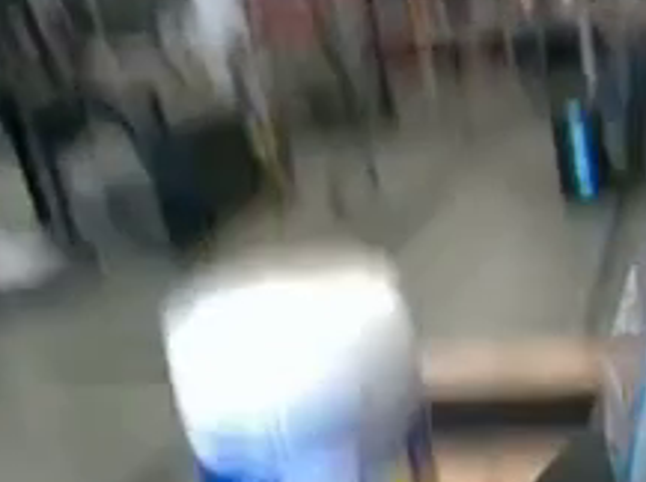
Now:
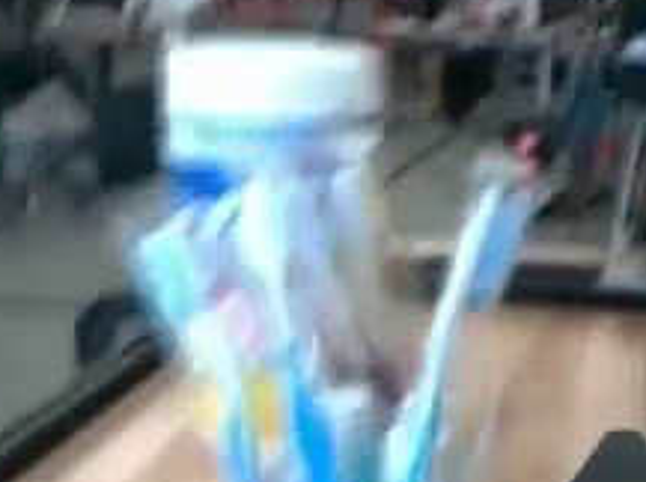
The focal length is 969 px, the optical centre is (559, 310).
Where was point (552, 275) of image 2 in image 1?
hidden
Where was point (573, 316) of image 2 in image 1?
out of view
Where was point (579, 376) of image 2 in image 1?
out of view
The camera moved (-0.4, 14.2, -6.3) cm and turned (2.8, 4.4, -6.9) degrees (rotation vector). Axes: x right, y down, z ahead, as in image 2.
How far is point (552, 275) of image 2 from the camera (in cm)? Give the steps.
Match in image 1: hidden, so can't triangulate
Estimated depth ≈ 81.0 cm
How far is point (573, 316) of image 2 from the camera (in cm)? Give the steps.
Match in image 1: out of view, so can't triangulate
Estimated depth ≈ 75.7 cm
